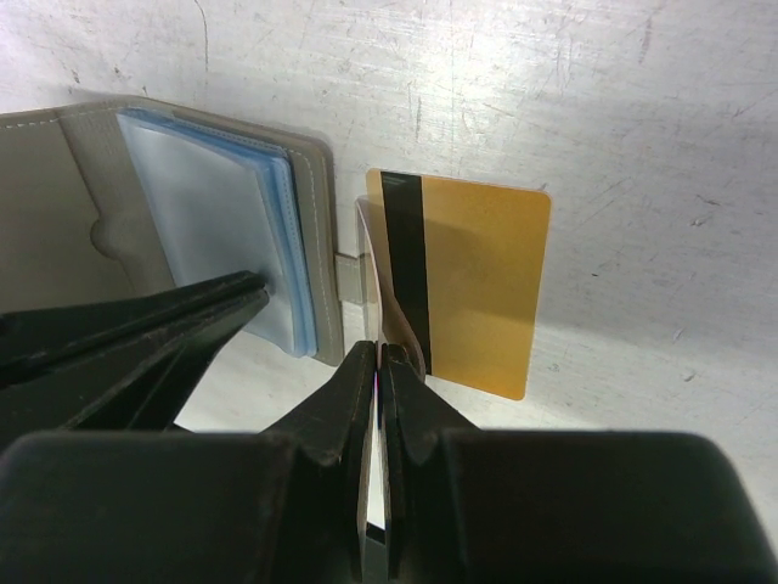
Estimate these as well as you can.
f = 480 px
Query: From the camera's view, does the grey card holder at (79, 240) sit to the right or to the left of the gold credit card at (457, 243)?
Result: Left.
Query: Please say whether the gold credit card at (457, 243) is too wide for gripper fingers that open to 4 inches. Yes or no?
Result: No.
